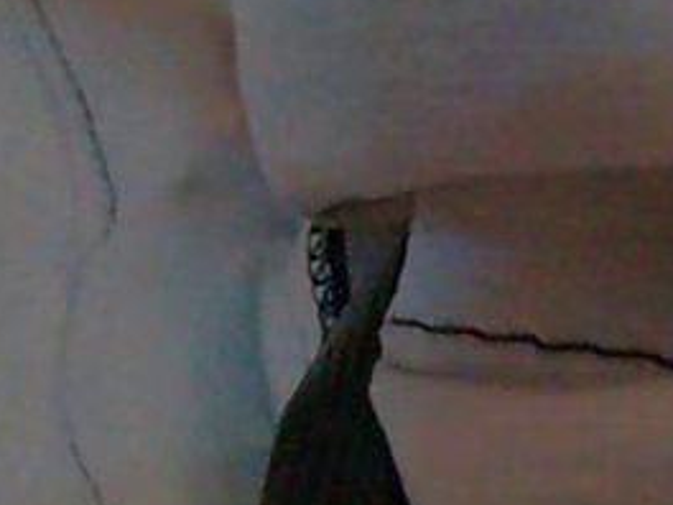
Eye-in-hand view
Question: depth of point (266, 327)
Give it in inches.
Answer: Approx. 4.0 in.

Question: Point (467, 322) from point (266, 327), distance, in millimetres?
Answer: Approx. 43 mm.

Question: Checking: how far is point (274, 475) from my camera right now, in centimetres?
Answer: Approx. 6.7 cm.

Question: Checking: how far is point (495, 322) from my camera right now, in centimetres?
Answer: Approx. 6.1 cm.

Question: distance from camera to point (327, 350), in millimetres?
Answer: Approx. 66 mm.

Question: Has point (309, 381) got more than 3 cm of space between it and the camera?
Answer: Yes.

